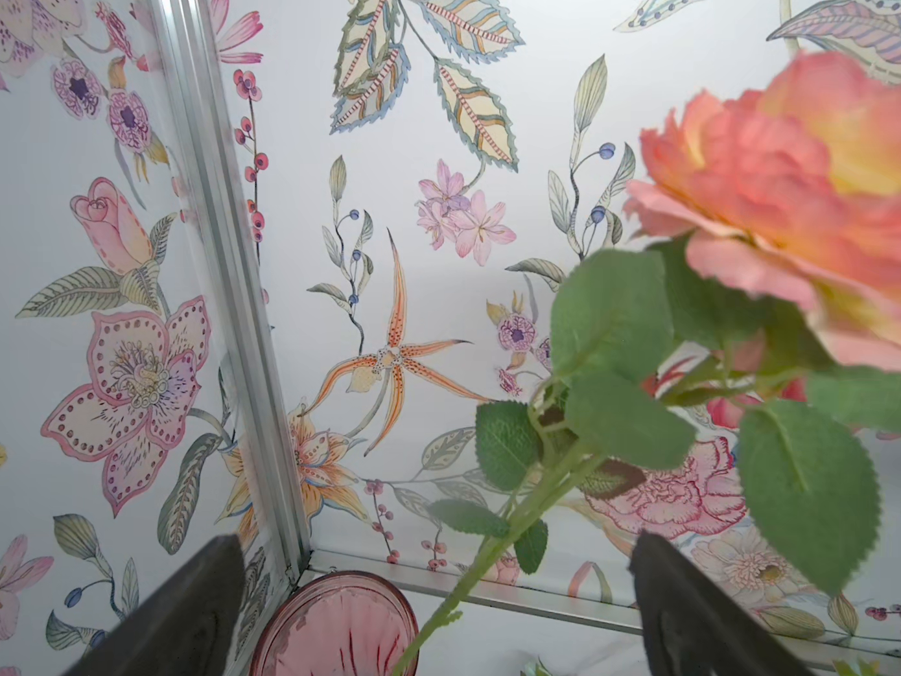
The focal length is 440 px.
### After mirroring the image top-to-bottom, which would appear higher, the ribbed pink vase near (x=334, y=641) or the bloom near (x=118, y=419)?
the ribbed pink vase

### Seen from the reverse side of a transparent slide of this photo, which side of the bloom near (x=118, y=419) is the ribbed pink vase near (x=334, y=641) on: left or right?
left

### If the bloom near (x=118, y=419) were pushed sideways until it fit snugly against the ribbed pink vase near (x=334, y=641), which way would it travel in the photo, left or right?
right

